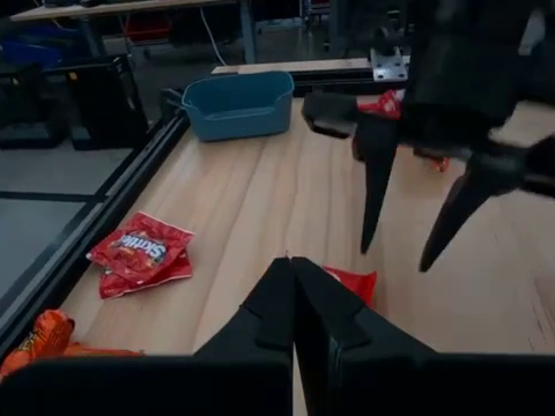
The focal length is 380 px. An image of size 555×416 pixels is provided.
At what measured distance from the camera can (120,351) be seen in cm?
26.2

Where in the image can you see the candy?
(352, 283)

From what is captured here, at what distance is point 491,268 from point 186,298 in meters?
0.253

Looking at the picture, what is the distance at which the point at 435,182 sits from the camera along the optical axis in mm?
415

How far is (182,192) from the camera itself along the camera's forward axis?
442mm

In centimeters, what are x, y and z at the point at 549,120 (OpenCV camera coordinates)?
(34.5, -11.1, 49.8)

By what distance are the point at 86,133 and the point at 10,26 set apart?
4.199 ft

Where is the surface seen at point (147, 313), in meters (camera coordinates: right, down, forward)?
(-0.109, 0.088, 0.304)

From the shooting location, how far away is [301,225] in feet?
1.237

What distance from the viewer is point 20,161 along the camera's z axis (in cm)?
240.6

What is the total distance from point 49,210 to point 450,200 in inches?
84.25

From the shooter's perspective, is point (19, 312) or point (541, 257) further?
point (541, 257)

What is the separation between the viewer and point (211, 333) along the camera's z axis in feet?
0.937

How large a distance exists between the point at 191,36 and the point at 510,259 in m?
2.820

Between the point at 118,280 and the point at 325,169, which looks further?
the point at 325,169

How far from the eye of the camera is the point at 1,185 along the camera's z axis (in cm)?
217.5

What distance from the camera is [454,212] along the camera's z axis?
0.798 ft

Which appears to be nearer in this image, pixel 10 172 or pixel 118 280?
pixel 118 280
